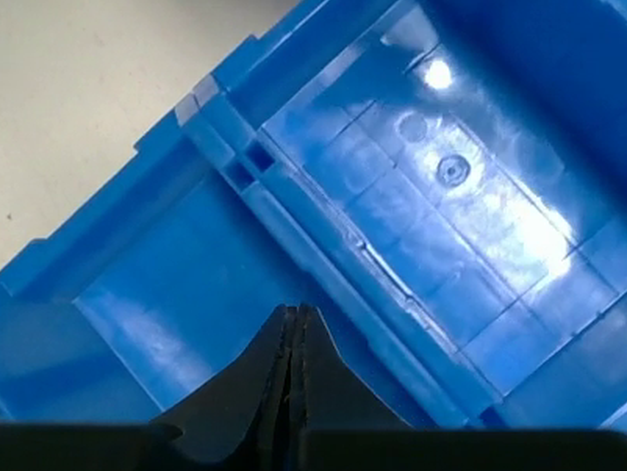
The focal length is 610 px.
> Has the surface at (196, 301) got more than 17 cm of space between it and the camera?
yep
> I'm trying to figure out if the surface at (200, 64) or the surface at (39, 415) is closer to the camera. Which?
the surface at (39, 415)
> How much distance lies between the surface at (316, 273) and the surface at (210, 179), point to point? A rough figure will do.
14 cm
> In this image, which is closer: the surface at (316, 273) or the surface at (210, 179)?
the surface at (316, 273)
> Depth to the surface at (19, 208), please. A rough figure will do.
38 cm
> If you measured straight from the surface at (19, 208) to the surface at (39, 415) with a ruler, what would you get? A rough figure will do.
16 cm
> So is the surface at (569, 143) further from the camera than 20 cm, would you say?
yep
